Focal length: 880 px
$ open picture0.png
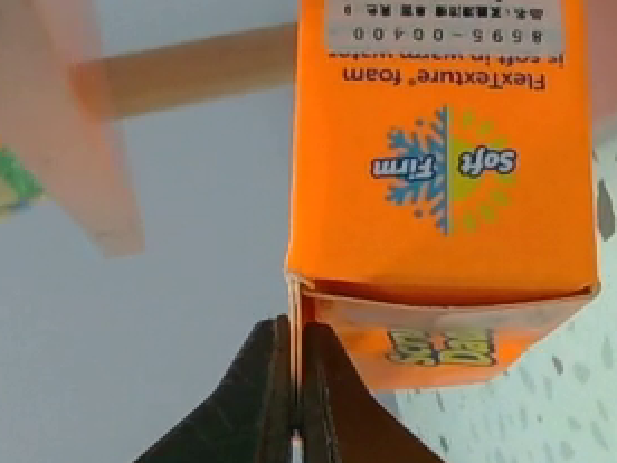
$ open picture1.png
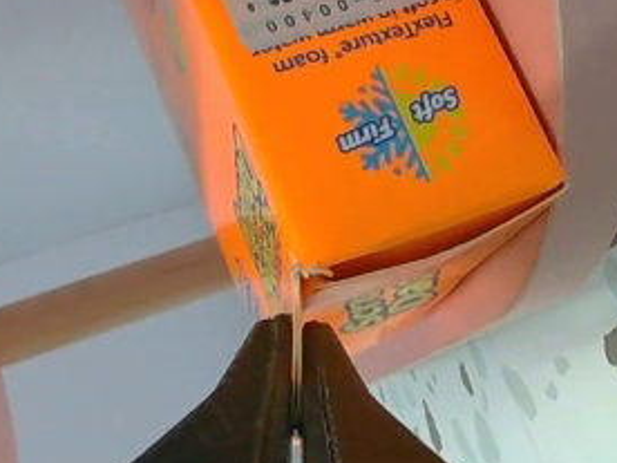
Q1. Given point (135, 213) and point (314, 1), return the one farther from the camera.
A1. point (135, 213)

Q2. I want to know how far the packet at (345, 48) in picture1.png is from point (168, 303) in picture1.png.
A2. ~336 millimeters

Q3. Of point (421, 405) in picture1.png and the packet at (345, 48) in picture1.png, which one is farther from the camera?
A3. point (421, 405) in picture1.png

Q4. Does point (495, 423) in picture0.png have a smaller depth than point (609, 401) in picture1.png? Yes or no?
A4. no

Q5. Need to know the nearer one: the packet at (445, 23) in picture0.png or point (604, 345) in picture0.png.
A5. the packet at (445, 23) in picture0.png

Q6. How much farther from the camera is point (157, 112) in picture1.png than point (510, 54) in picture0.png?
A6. 568 millimeters

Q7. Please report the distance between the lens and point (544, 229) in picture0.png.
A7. ~116 millimeters

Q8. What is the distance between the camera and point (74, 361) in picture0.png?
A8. ~828 millimeters

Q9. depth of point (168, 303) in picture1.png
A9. ~451 millimeters

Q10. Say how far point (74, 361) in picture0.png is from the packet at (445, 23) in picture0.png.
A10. ~761 millimeters

